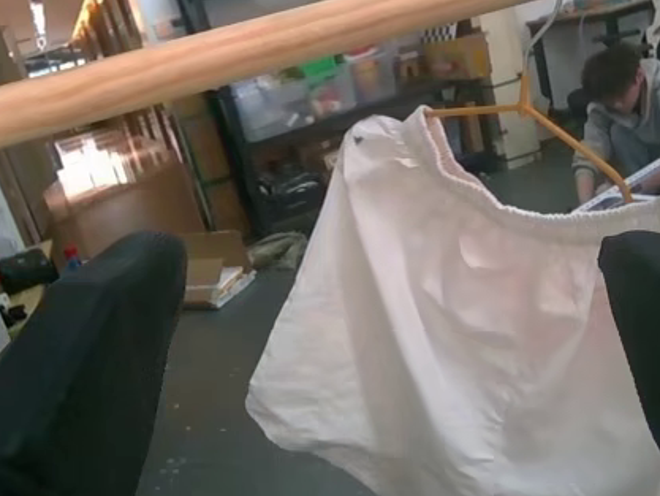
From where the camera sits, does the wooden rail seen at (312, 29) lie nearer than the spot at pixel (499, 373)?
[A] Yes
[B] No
[A]
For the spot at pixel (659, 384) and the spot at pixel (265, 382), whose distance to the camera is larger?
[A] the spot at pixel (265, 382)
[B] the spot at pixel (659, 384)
[A]
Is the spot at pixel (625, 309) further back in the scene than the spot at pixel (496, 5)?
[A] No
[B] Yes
[A]
